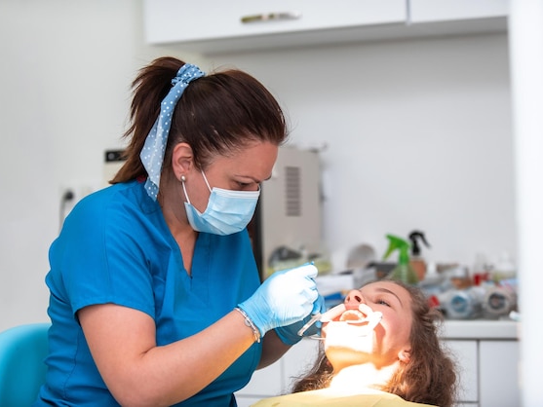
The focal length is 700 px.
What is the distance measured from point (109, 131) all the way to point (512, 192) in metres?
1.57

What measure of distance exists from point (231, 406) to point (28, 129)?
185 centimetres

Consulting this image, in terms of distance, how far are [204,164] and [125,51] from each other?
1.71m

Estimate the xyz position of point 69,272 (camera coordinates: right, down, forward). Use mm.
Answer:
(-336, 114, 1171)

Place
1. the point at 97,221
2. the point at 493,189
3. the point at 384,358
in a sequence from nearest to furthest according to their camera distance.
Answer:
the point at 97,221 < the point at 384,358 < the point at 493,189

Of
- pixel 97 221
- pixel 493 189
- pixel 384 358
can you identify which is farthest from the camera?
pixel 493 189

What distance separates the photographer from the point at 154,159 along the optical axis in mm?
1273

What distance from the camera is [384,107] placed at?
8.64ft

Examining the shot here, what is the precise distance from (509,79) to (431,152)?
37 cm

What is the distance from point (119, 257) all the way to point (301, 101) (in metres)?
1.65

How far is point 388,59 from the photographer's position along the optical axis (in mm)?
2621

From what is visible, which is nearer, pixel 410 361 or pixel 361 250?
pixel 410 361

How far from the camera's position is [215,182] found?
129 cm

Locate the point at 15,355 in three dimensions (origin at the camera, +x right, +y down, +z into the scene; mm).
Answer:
(-505, 300, 1383)

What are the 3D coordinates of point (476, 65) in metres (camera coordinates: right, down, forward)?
(0.74, -0.50, 2.55)

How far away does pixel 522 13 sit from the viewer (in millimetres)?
554

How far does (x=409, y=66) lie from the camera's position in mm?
2602

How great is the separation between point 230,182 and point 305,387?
535 mm

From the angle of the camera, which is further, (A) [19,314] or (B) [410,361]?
(A) [19,314]

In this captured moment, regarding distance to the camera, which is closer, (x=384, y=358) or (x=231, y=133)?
(x=231, y=133)

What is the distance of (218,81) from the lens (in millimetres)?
1294

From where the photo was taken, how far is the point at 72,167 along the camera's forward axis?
288 cm

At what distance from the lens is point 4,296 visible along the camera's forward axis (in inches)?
113
